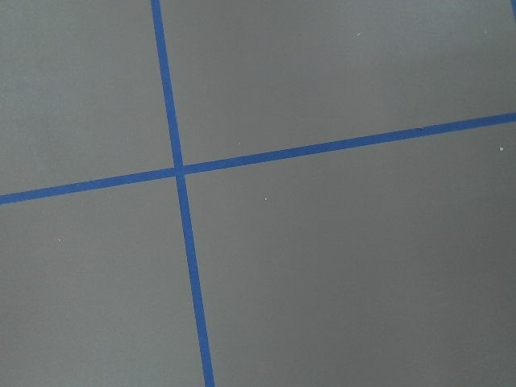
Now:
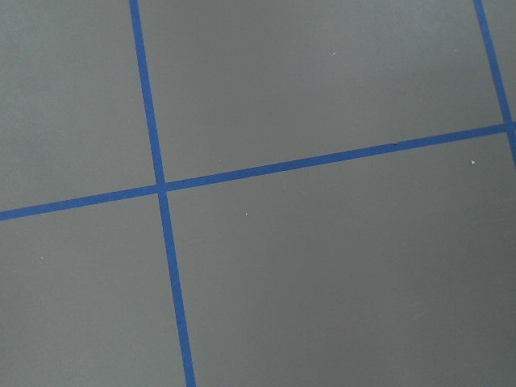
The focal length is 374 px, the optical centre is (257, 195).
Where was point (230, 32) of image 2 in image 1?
[251, 11]
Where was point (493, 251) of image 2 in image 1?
out of view
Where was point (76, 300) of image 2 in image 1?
[94, 282]
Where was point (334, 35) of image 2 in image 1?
[359, 15]
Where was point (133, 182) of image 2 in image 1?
[151, 165]
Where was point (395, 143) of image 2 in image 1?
[420, 128]
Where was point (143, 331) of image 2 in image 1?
[160, 315]
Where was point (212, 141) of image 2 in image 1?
[231, 124]
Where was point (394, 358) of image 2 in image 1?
[414, 348]
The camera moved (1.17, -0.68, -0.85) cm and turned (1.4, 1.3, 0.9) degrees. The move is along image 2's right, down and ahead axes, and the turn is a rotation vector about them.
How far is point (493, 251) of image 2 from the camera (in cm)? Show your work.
In image 1: out of view, so can't triangulate
Depth by eye ≈ 41.7 cm
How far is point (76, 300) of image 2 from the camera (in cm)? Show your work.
In image 1: (94, 282)
Lens distortion: small
With the camera's turn undone = (94, 282) rotated by (-1.4, -1.3, -0.9) degrees = (84, 295)
Parallax in x = 84 - 76 = 8 px, too small to triangulate
Depth by eye ≈ 40.7 cm
